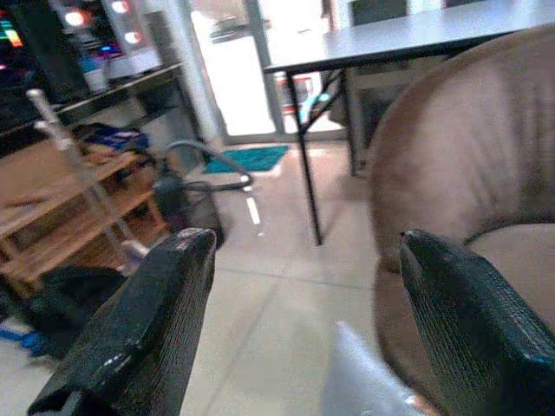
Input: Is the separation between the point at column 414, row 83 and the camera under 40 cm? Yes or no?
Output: no
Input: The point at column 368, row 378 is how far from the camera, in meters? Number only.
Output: 0.561
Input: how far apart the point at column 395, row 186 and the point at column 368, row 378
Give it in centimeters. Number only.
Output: 32.5
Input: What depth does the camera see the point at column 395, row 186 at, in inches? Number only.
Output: 24.7
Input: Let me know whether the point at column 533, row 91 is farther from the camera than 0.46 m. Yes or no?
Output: yes
